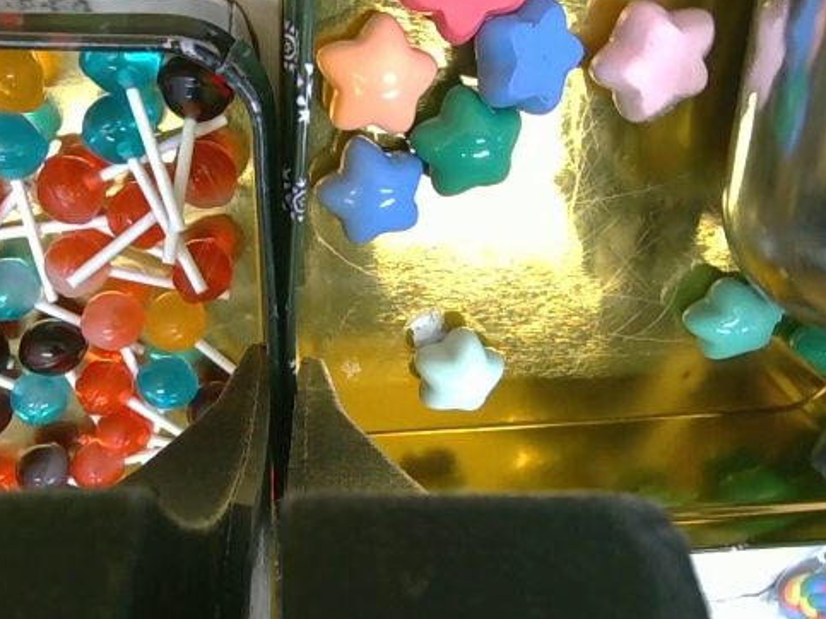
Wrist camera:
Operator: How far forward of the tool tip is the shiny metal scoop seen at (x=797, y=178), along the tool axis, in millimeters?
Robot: 16 mm.
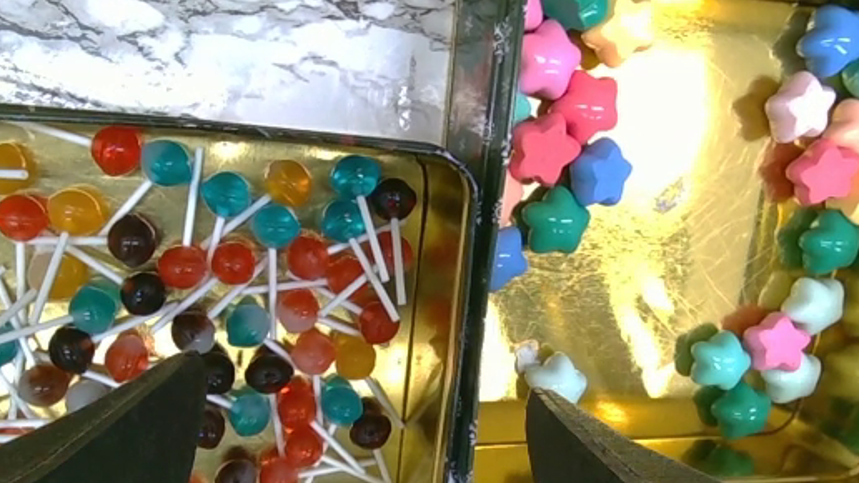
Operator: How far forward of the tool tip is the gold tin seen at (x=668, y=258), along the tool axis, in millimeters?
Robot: 96 mm.
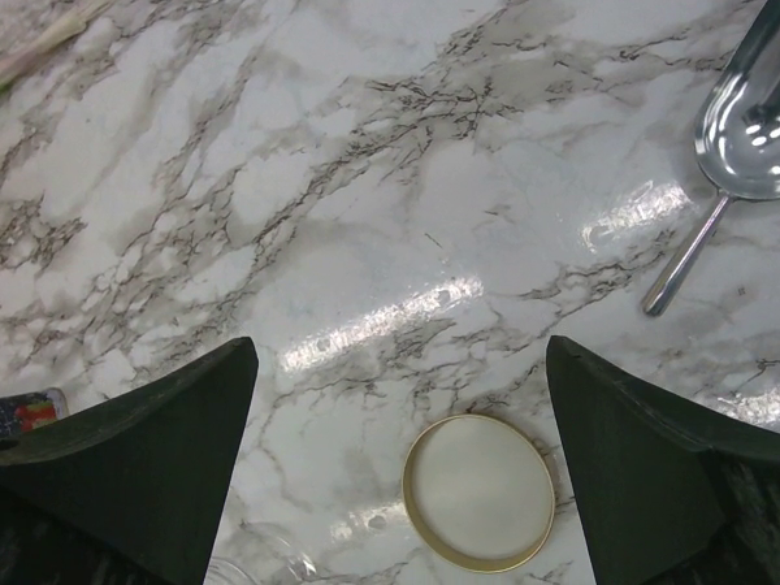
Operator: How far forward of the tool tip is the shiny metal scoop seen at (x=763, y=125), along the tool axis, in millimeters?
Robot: 112 mm.
